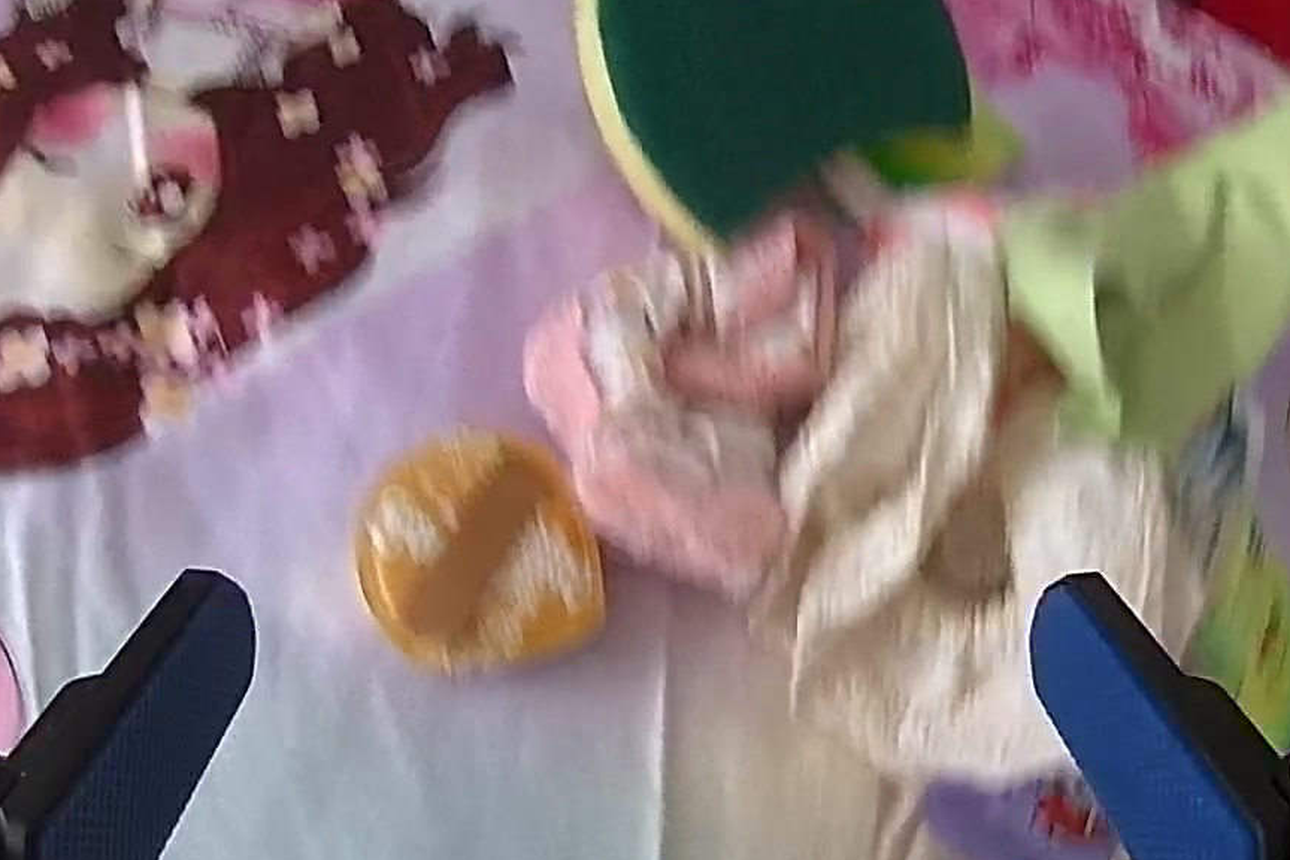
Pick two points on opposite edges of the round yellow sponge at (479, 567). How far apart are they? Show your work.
True size ≈ 5.0 cm
Opposite edges: (453, 434), (499, 667)
Apparent size = √((499 − 453)² + (667 − 434)²) = 237 px
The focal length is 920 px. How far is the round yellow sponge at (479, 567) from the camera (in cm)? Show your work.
Distance = focal length × true size ÷ apparent size = 920 × 5.0 ÷ 237 = 19.4 cm
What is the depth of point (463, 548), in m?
0.181
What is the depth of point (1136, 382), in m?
0.179
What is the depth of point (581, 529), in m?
0.190
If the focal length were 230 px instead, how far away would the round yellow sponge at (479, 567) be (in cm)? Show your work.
Distance = focal length × true size ÷ apparent size = 230 × 5.0 ÷ 237 = 4.9 cm
